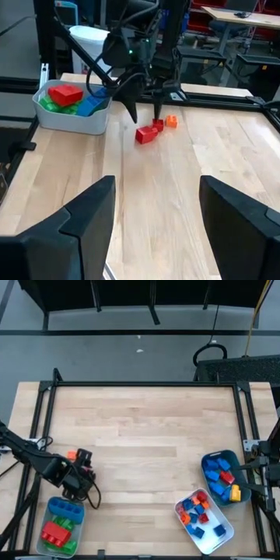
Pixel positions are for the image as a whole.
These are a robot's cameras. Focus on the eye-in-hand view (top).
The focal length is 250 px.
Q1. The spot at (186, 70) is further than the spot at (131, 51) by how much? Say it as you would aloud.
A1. two hundred five centimetres

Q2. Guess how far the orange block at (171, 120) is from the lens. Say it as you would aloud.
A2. seventy-four centimetres

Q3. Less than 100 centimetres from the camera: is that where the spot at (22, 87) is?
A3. yes

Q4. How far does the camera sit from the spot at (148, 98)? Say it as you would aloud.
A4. eighty-five centimetres

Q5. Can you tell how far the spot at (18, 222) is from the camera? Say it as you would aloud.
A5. forty-four centimetres

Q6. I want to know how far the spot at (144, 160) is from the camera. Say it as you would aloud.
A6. sixty-one centimetres

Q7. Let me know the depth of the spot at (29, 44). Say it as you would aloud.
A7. three hundred fifty centimetres

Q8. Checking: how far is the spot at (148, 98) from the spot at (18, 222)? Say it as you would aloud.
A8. fifty-five centimetres

